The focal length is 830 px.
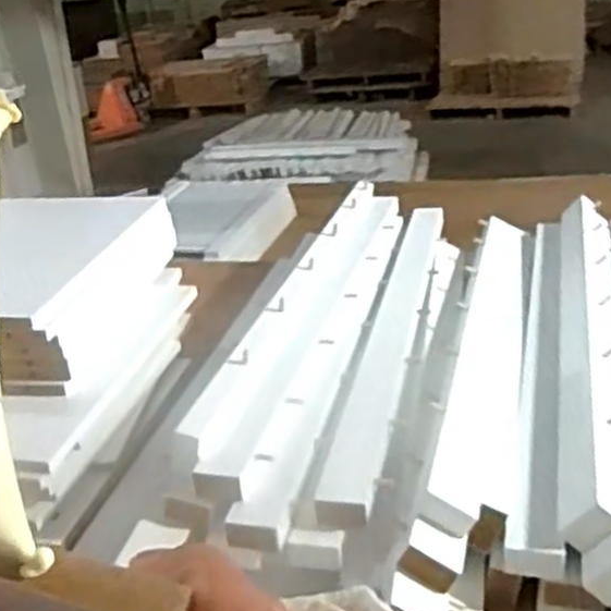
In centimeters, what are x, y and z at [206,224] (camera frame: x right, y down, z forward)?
(-35.8, -29.1, 295.0)

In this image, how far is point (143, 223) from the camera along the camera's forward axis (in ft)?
3.351

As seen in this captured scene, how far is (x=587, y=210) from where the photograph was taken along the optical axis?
4.202ft

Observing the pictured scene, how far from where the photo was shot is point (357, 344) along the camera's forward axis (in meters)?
0.990

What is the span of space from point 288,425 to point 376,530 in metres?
0.135

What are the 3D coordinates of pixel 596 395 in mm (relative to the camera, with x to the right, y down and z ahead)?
(278, 85, 825)

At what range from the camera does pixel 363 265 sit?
114.7 cm

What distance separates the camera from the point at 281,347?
36.13 inches

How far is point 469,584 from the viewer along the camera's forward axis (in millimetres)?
722

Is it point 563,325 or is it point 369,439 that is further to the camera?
point 563,325

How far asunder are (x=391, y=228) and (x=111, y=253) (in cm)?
51.8

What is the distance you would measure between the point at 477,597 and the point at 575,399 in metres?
0.236

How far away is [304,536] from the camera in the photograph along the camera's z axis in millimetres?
725

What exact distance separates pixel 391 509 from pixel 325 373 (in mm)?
211

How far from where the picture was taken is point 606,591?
0.661 meters

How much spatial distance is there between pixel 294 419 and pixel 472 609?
234 mm

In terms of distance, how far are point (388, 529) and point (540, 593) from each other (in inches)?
5.12

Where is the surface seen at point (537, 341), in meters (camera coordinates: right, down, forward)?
(0.276, 0.041, 1.019)

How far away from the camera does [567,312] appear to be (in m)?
1.038
